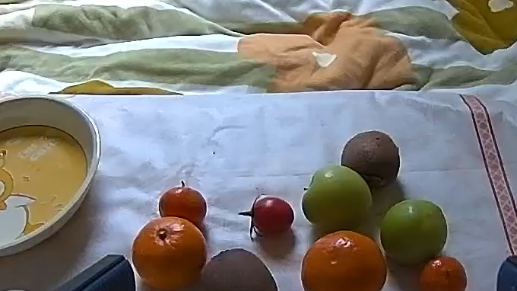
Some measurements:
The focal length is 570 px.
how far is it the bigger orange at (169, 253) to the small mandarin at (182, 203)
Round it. approx. 2 inches
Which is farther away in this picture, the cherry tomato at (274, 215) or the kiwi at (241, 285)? the cherry tomato
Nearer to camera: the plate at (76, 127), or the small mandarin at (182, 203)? the small mandarin
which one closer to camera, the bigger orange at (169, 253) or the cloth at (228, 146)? the bigger orange
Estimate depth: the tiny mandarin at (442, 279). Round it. approx. 16 inches
